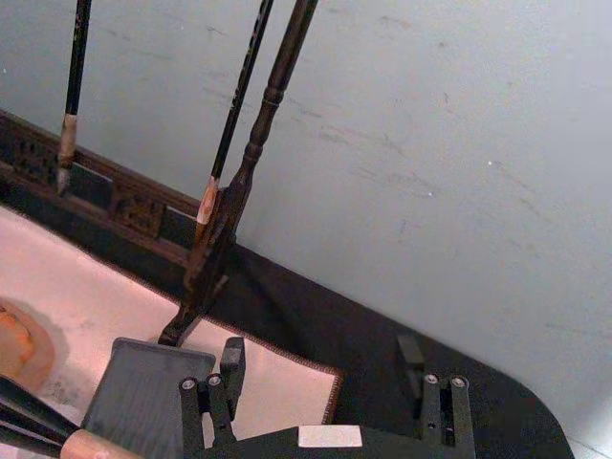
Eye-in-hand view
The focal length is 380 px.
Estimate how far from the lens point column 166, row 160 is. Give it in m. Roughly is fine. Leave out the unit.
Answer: 0.46
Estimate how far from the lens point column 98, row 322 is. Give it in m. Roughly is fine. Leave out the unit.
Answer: 0.29
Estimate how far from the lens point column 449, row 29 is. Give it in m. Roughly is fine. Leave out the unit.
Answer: 0.34
